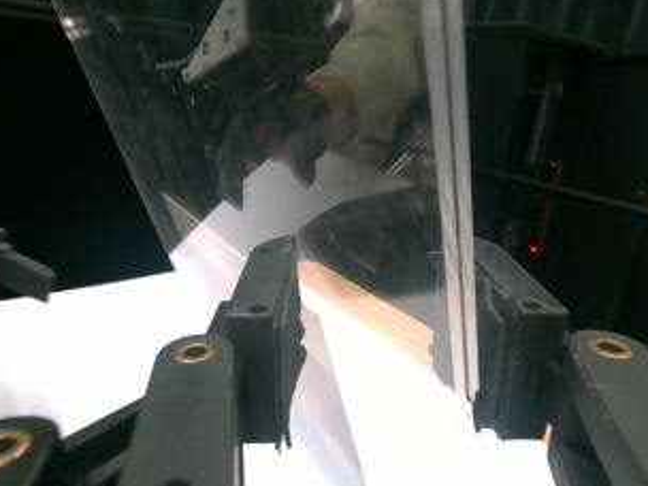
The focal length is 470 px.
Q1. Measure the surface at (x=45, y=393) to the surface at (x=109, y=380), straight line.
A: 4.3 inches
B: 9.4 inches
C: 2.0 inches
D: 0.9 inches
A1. C: 2.0 inches

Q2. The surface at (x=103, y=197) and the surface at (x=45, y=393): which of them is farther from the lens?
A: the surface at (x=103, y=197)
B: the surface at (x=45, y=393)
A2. A: the surface at (x=103, y=197)

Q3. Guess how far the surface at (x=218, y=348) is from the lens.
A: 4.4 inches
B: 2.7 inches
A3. B: 2.7 inches

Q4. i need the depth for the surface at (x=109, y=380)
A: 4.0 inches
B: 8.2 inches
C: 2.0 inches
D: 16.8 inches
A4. D: 16.8 inches

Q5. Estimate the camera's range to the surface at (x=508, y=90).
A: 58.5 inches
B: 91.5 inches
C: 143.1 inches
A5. A: 58.5 inches

